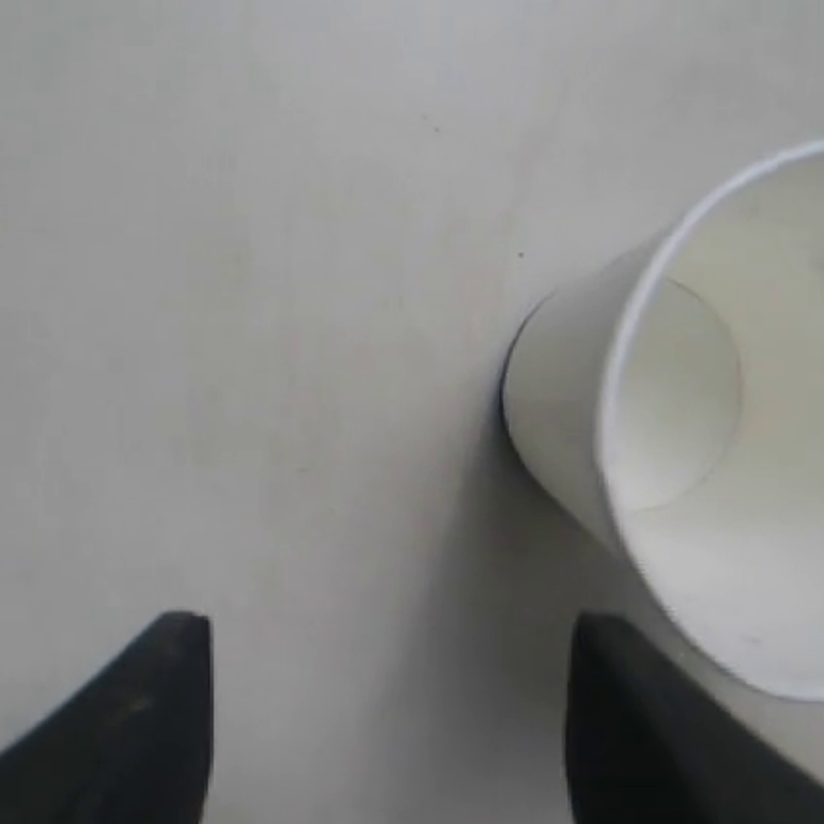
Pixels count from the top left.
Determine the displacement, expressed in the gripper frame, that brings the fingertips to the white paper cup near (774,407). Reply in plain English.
About 80 millimetres right, 5 millimetres up and 88 millimetres forward.
